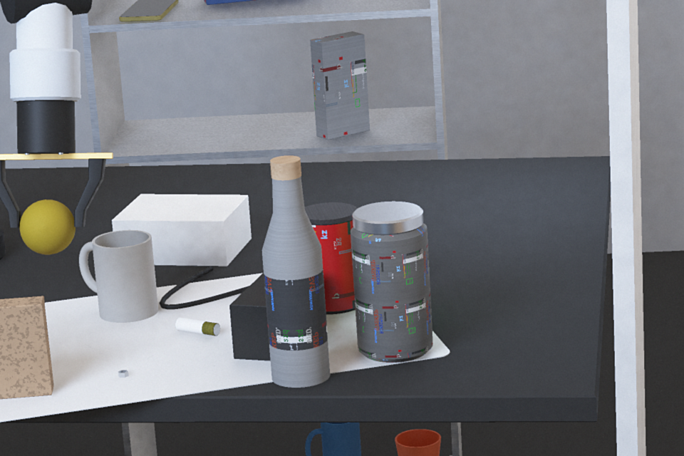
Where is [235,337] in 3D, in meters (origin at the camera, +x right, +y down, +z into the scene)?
(-0.112, 0.115, 2.147)

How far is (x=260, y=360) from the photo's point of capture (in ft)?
7.043

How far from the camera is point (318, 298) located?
2053 mm

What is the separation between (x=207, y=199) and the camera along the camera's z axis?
253.2 centimetres

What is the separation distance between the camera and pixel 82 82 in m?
5.068

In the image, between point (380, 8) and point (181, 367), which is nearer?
point (181, 367)

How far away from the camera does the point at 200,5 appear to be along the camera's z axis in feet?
11.822

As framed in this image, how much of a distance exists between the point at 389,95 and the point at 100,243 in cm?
277.4

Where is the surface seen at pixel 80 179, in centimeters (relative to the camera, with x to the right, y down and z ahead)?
(-36.6, -6.7, 286.8)

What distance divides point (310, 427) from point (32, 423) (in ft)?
1.953

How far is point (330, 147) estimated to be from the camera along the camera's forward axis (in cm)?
353.2

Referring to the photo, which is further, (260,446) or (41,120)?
(260,446)

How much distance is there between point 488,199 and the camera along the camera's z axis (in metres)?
2.655

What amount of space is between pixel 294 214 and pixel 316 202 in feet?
2.170

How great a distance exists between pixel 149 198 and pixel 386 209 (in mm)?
528

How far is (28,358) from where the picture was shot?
2075 mm

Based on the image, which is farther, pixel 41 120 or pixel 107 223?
pixel 107 223
